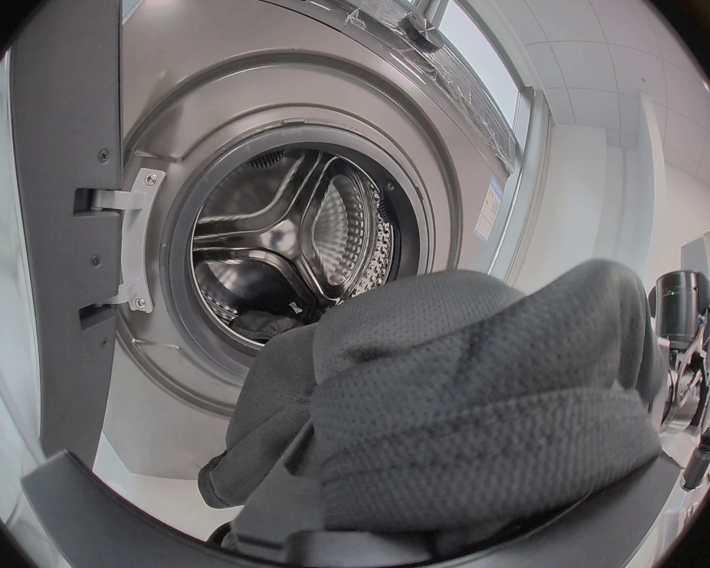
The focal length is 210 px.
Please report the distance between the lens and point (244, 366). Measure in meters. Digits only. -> 0.220
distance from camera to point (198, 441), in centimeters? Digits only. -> 20.7
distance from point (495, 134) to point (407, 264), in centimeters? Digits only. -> 26.6
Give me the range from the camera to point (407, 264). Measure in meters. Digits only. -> 0.305
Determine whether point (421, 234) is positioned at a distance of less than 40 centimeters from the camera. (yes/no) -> yes
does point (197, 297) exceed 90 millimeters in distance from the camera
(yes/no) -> yes
